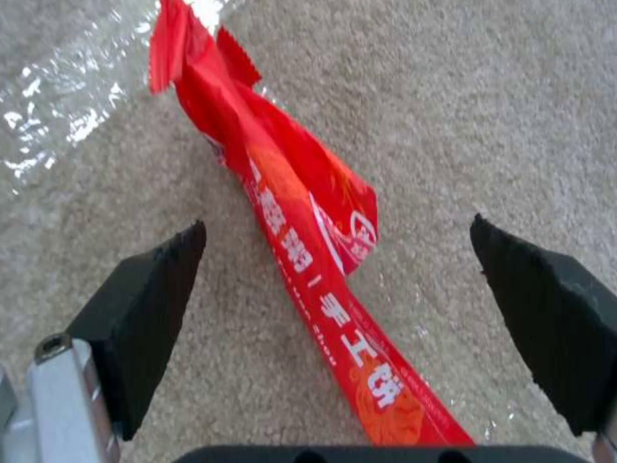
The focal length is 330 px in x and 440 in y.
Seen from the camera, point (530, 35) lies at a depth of twenty-four centimetres.
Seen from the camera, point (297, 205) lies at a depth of thirteen centimetres.
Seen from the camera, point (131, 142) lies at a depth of eighteen centimetres.
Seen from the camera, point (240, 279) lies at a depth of seventeen centimetres.
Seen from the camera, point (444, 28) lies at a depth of twenty-three centimetres.
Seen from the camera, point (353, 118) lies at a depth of twenty centimetres.
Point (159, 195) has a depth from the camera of seventeen centimetres.
